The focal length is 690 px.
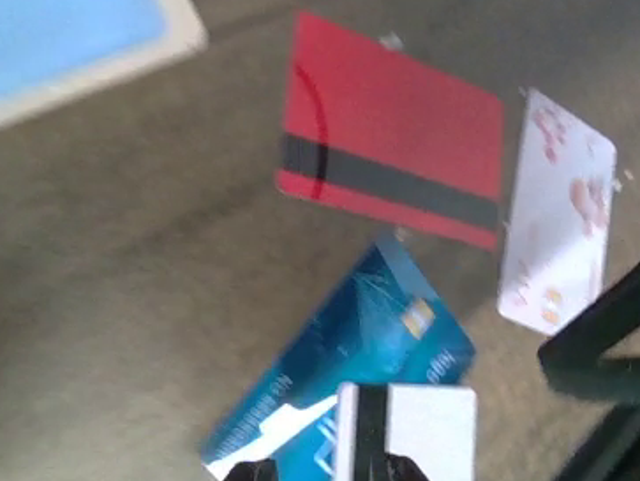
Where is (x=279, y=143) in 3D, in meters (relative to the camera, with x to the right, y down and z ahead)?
(-0.011, -0.026, 0.189)

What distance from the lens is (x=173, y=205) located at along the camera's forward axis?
6.70 inches

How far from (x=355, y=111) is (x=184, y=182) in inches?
2.36

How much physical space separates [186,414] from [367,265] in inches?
2.67

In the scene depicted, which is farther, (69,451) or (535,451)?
(535,451)

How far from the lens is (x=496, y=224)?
0.234m

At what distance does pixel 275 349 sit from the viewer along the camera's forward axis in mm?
182

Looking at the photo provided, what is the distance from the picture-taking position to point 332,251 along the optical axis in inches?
7.69

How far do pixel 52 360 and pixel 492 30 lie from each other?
182 mm

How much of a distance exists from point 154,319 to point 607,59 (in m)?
0.218

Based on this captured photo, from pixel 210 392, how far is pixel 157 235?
4.1cm

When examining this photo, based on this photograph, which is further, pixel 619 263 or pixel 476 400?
pixel 619 263

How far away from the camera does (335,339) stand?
19.3 centimetres

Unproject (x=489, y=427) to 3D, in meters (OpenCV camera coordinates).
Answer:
(0.055, 0.061, 0.223)

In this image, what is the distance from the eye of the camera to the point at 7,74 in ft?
0.493

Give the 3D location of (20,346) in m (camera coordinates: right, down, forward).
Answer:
(-0.064, 0.023, 0.147)

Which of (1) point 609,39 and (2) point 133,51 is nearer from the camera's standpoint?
(2) point 133,51

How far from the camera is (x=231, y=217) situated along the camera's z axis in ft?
0.586

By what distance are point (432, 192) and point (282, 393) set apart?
81 mm

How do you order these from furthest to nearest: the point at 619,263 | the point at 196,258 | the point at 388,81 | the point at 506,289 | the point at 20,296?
the point at 619,263 > the point at 506,289 > the point at 388,81 > the point at 196,258 > the point at 20,296

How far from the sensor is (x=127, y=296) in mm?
161

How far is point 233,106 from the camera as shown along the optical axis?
0.182m

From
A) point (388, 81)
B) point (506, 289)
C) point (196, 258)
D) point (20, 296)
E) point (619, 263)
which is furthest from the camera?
point (619, 263)
